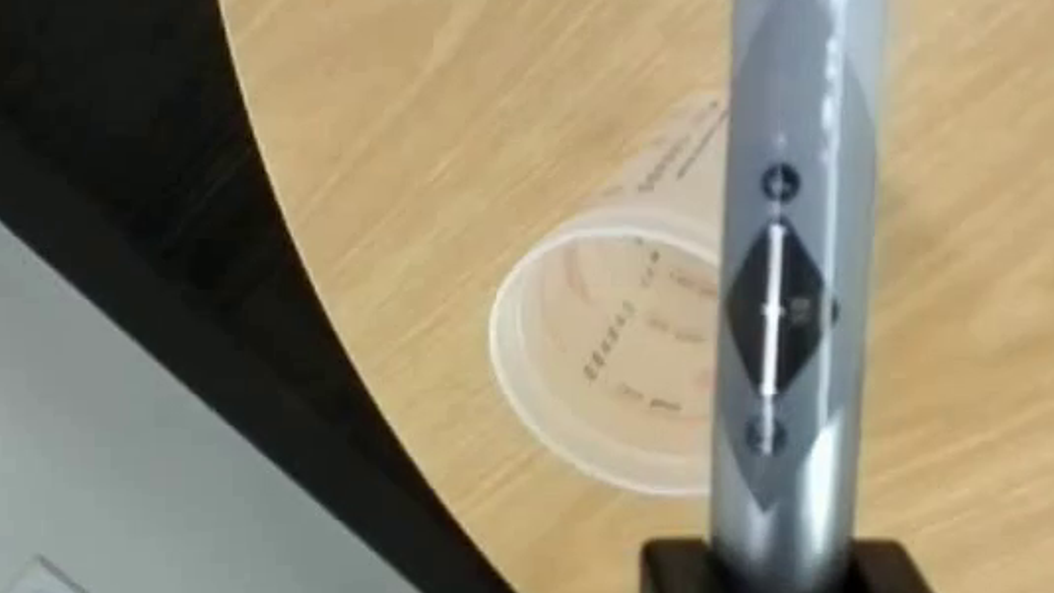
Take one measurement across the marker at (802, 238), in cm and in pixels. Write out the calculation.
True span ≈ 1.5 cm
Edge pixels: (723, 234), (870, 242)
Span in pixels = √((870 - 723)² + (242 - 234)²) = 147 px
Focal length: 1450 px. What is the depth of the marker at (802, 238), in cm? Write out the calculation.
Distance = focal length · true span / span in pixels = 1450 · 1.5 / 147 = 14.8 cm
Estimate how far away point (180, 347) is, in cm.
157.4
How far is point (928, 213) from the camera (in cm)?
46.6
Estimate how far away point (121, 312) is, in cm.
154.6
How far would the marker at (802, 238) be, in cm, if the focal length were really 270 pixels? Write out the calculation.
Distance = focal length · true span / span in pixels = 270 · 1.5 / 147 = 2.8 cm
